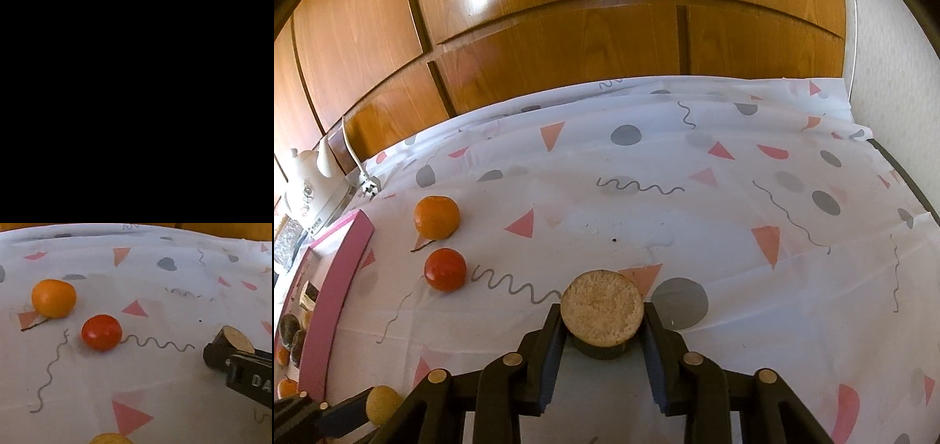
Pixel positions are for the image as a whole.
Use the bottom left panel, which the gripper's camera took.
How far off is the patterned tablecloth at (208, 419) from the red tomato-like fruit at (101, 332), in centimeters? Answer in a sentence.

The Euclidean distance from the red tomato-like fruit at (101, 332) to the patterned tablecloth at (208, 419) measures 9.6 cm.

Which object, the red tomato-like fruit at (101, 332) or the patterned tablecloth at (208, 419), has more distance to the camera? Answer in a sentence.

Between the red tomato-like fruit at (101, 332) and the patterned tablecloth at (208, 419), the object deeper in the scene is the red tomato-like fruit.

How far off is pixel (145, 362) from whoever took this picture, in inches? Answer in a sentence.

The distance between the lens and pixel (145, 362) is 7.0 in.

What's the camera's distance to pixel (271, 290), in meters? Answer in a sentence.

The camera is separated from pixel (271, 290) by 0.386 m.

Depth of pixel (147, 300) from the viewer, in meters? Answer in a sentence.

Looking through the camera, pixel (147, 300) is about 0.251 m away.

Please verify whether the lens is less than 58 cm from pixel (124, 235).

yes

